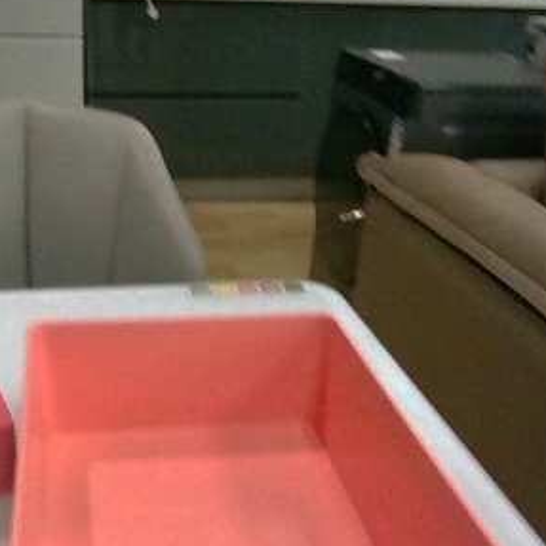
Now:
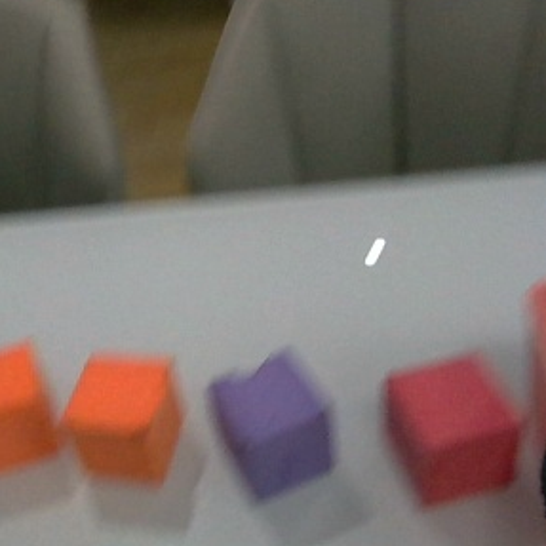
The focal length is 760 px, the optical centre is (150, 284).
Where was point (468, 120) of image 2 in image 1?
[80, 258]
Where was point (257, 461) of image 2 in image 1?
out of view
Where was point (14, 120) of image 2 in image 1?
out of view
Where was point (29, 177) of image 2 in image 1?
out of view
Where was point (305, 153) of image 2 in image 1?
out of view
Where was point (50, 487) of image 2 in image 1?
out of view
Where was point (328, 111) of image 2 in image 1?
out of view
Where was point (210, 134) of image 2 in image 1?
out of view
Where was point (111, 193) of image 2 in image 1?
out of view
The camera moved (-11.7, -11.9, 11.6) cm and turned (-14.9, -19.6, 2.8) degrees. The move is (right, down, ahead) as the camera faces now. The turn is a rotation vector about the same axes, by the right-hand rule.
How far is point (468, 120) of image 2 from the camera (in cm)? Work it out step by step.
Same point in image 1: (80, 258)
Lens distortion: small
Corrected for the turn = (80, 258) rotated by (14.9, 19.6, -2.8) degrees = (342, 45)
Parallax in x = 342 - 468 = -126 px
Pixels from centre = 342 - 150 = 192 px
Depth = (focal length * move right - pixels from centre * move ahead) / parallax = (760 * (-11.7) - 192 * 11.6) / (-126) = (-8892 - 2227.2) / (-126) = -11119.2 / (-126) = 88.2 cm
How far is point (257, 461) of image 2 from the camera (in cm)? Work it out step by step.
Same point in image 1: out of view, so can't triangulate
Depth: about 45.4 cm
